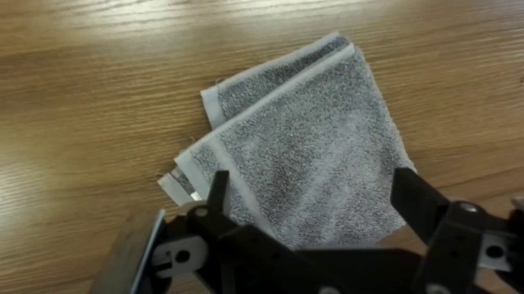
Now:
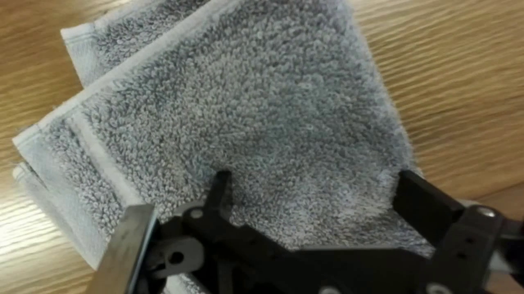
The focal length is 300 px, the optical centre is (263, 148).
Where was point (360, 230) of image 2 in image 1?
hidden
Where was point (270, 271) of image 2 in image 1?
on the gripper
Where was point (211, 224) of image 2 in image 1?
on the gripper
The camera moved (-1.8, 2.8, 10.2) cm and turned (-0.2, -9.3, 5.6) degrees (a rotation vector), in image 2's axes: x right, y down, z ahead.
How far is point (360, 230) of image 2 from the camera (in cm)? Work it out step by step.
Same point in image 1: hidden, so can't triangulate
Estimated depth ≈ 17.6 cm
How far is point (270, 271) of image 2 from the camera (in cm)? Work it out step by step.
Same point in image 1: it moves with the camera, so can't triangulate
Estimated depth ≈ 8.1 cm
